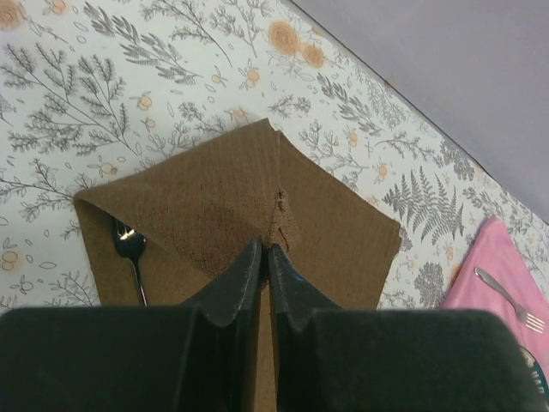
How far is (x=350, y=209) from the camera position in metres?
0.38

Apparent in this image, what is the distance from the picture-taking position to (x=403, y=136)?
443 mm

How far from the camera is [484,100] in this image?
428 mm

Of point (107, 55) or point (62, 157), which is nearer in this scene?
point (62, 157)

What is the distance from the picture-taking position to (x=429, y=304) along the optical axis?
42.7cm

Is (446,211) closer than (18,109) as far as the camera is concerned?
No

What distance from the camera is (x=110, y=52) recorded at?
0.945ft

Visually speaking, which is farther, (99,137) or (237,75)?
(237,75)

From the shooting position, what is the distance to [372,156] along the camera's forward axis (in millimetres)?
412

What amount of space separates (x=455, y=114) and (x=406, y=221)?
0.18m

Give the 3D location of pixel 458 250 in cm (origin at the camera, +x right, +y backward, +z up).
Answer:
(26.6, -46.5, -5.7)

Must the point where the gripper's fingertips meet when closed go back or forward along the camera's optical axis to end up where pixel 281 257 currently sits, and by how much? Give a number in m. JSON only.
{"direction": "back", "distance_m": 0.028}

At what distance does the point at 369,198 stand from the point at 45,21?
1.170 ft

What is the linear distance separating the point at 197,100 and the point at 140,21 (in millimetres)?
85

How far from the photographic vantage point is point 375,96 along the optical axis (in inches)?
16.86

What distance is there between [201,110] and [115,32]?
97 millimetres

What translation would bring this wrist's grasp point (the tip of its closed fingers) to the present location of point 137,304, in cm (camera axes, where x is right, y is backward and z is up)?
(-10.4, -12.2, -5.9)

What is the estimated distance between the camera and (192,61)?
0.32 m

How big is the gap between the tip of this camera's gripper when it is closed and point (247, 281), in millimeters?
53

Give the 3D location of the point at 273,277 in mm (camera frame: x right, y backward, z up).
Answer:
(2, -102, -21)

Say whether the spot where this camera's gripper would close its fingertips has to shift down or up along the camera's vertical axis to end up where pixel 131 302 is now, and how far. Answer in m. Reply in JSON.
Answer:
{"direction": "down", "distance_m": 0.057}

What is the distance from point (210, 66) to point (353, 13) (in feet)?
0.62

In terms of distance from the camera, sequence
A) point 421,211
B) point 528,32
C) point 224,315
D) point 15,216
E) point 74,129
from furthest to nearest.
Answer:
point 421,211 → point 528,32 → point 74,129 → point 15,216 → point 224,315

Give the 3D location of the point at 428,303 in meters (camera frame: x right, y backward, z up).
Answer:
(0.205, -0.426, -0.120)

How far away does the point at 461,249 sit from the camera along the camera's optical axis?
18.41 inches

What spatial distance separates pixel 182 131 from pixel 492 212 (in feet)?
1.57

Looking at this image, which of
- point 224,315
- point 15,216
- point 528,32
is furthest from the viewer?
point 528,32
